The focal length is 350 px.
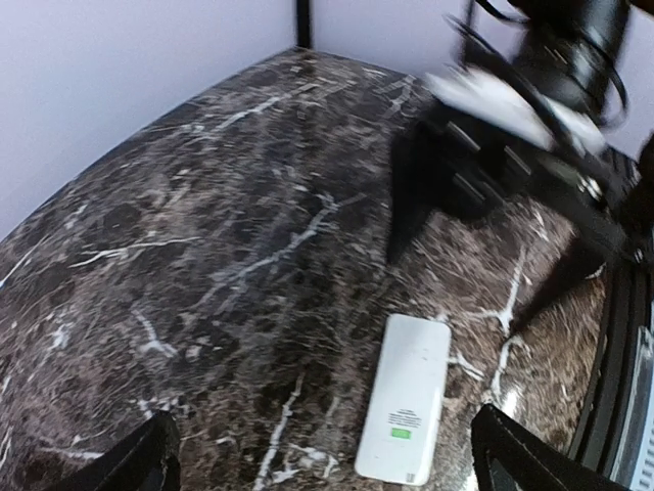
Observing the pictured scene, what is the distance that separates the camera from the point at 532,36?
5.11 inches

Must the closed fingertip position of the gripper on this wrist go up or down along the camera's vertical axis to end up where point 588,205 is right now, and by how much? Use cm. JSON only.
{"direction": "up", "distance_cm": 7.2}

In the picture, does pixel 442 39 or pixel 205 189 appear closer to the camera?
pixel 205 189

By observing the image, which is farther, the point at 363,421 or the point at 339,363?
the point at 339,363

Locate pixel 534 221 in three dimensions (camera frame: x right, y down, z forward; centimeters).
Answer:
(26.7, -3.2, 37.6)

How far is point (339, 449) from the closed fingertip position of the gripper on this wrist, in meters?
0.176

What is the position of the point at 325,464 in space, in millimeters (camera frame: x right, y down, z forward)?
(5, 164, 230)

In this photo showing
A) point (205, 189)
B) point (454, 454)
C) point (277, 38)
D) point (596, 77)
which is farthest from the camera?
point (277, 38)

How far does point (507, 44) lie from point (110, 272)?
71.9cm

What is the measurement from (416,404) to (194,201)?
12.94 inches

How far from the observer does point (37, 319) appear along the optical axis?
0.988ft

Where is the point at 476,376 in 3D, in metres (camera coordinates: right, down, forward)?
(0.136, 0.111, 0.267)

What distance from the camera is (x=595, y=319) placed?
0.947 ft

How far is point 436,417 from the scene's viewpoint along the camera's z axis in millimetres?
234

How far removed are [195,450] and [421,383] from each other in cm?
18.7

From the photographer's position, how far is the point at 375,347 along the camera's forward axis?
290mm

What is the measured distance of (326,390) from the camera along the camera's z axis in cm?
26.7

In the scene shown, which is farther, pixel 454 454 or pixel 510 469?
pixel 454 454

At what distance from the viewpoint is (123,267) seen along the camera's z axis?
0.345 meters

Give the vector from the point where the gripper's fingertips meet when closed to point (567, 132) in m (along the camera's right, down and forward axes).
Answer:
(0.104, -0.103, 0.026)

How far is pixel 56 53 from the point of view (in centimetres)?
35.5

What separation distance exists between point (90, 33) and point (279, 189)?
393 mm

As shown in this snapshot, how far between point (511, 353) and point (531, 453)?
256 mm

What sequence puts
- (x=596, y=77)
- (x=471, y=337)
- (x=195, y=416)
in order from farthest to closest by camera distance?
1. (x=471, y=337)
2. (x=195, y=416)
3. (x=596, y=77)

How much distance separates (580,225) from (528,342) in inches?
8.38

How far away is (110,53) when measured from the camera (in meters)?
0.431

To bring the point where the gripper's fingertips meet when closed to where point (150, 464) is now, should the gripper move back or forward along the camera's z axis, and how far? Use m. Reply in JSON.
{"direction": "back", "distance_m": 0.018}
